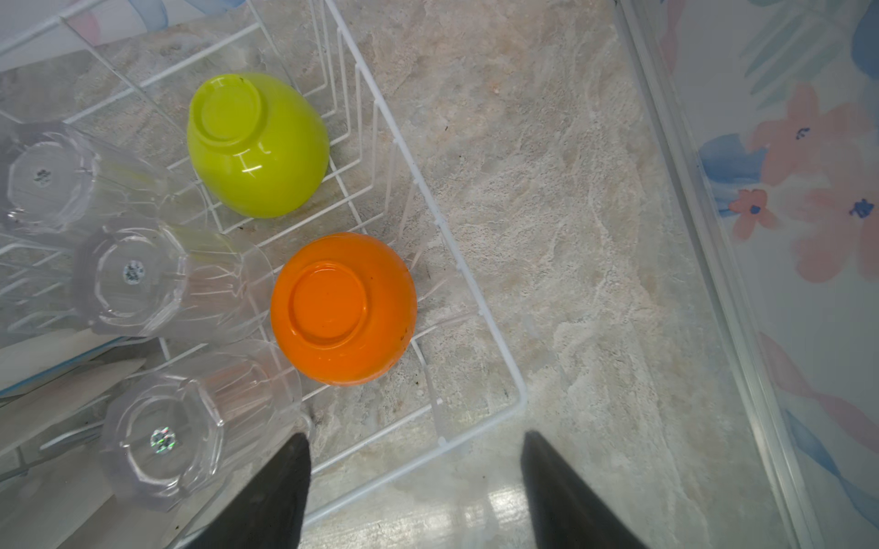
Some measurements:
[request] Which half of the photo would a careless crop have to discard to lose the part of the upturned lime-green bowl seen at 257,142, right or left?
[A] left
[B] right
[reply] A
[request] Which side edge, left or right, could the upturned lime-green bowl seen at 257,142 reach with the shorter sideways trip?
[A] left
[B] right
[reply] A
